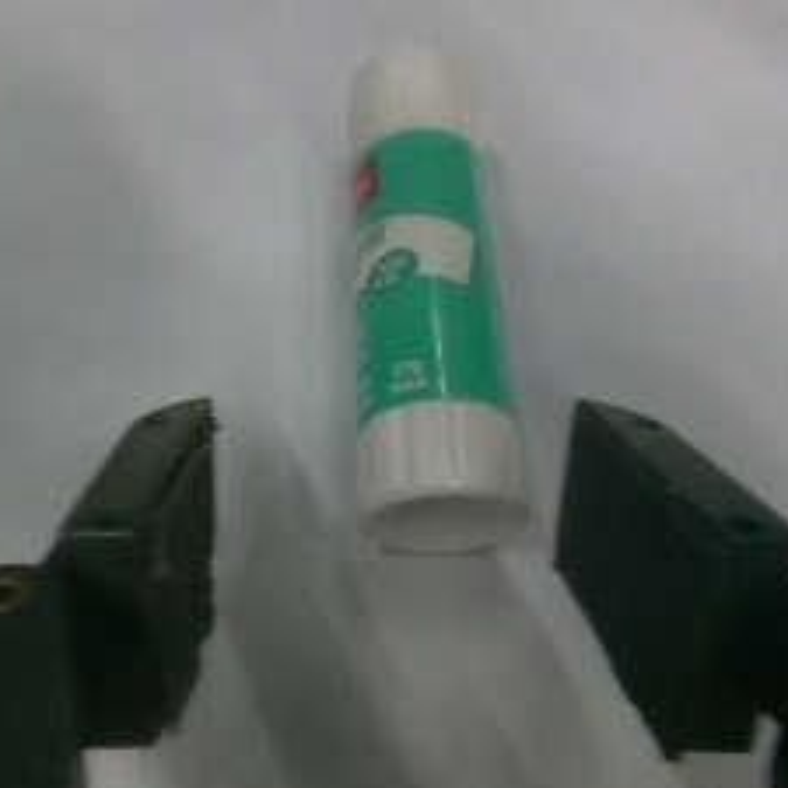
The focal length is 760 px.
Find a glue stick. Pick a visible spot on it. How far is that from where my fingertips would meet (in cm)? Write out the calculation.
Where the fingertips would meet: pixel (374, 464), depth: about 11.2 cm
Glue stick: pixel (443, 464), depth: about 10.5 cm
Ahead = object depth - fingertip depth = 10.5 - 11.2 = -0.7 cm
Right of the fingertips: about 0.9 cm
Down from the fingertips: about 0.0 cm
Total distance = sqrt(ahead^2 + right^2 + down^2) = sqrt((-0.7)^2 + 0.9^2 + 0.0^2) = 1.1 cm
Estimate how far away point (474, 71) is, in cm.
18.3
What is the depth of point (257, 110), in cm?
18.1
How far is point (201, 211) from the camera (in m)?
0.165
